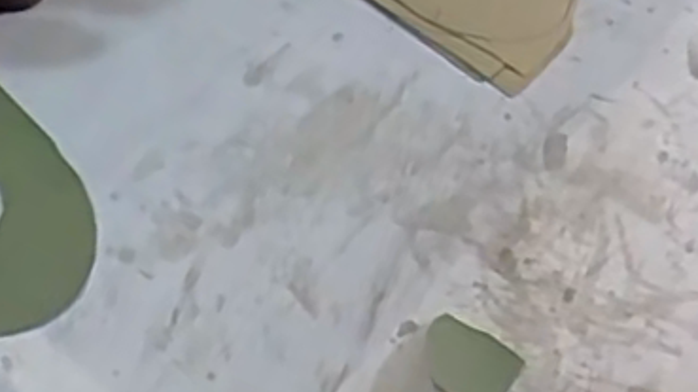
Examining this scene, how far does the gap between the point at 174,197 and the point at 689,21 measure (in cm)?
36.8

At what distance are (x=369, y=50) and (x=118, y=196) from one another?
0.192 metres

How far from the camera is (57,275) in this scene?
1.987 feet

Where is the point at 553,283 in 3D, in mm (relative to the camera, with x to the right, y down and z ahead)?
(118, 50, 602)

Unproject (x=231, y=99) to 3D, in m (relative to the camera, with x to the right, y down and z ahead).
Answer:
(-0.074, -0.062, 0.681)

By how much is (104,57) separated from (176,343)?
0.214m

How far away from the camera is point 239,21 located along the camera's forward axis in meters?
0.714

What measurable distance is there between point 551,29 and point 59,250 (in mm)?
347

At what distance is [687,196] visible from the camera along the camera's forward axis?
63.7 centimetres

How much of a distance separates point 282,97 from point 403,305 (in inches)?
6.64

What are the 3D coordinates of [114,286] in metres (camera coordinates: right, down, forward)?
(-0.131, 0.051, 0.604)

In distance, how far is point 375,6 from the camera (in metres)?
0.724

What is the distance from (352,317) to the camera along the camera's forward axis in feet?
1.953

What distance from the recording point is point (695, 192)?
0.639 meters

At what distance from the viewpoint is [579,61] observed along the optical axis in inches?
27.35

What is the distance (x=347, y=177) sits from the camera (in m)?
0.650

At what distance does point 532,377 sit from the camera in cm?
57.0

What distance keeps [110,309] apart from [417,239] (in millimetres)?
177
